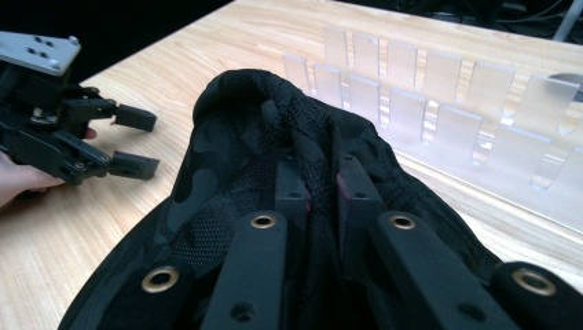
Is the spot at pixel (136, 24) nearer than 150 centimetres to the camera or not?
Yep

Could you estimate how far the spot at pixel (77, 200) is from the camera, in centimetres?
Around 29.7 centimetres

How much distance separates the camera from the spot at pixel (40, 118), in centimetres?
Around 24.6 centimetres

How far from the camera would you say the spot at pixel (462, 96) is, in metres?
Around 0.264 metres

